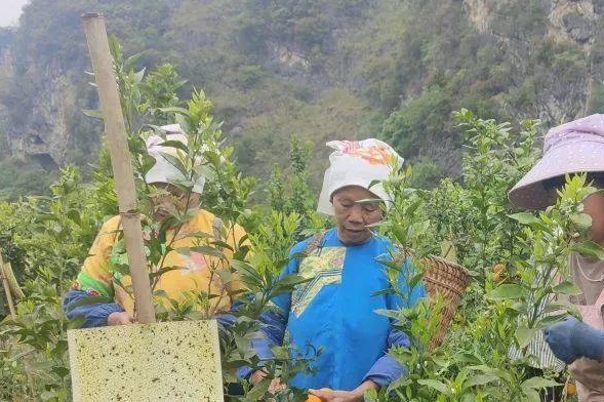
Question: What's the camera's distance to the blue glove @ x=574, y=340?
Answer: 7.0ft

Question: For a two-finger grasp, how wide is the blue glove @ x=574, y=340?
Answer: 0.3ft

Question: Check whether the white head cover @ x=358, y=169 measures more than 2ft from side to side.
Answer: No

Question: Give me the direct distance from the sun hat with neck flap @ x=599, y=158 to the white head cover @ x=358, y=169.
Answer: 2.6ft

